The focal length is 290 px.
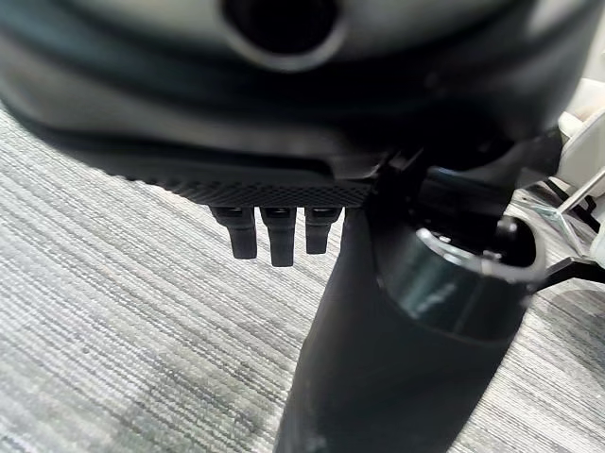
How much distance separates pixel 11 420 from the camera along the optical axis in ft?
0.483

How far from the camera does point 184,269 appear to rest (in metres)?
0.260

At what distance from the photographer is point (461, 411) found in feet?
0.198

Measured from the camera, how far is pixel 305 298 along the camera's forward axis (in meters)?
0.301

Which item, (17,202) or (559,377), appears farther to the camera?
(559,377)

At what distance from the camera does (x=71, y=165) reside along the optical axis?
28.2 centimetres

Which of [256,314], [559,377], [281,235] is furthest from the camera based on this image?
[559,377]

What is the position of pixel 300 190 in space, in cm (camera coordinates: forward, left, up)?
(7.5, 0.4, 1.3)

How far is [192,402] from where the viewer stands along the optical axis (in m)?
0.194

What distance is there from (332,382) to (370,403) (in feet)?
0.035

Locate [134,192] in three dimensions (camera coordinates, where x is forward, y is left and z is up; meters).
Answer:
(0.296, 0.186, 0.047)

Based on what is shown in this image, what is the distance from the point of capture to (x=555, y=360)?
0.428 meters

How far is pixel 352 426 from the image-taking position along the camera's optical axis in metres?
0.073

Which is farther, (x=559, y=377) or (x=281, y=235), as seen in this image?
(x=559, y=377)

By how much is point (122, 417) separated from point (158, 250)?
5.30 inches

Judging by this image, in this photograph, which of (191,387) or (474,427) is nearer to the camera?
(191,387)

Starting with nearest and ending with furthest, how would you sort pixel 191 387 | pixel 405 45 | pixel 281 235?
pixel 405 45 → pixel 281 235 → pixel 191 387

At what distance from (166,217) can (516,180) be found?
300 mm

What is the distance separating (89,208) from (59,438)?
0.606 ft

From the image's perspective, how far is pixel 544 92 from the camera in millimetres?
50

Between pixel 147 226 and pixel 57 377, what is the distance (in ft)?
0.462

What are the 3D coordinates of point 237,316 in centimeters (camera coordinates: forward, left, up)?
(25.2, 6.8, -6.9)

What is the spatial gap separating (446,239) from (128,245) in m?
0.269
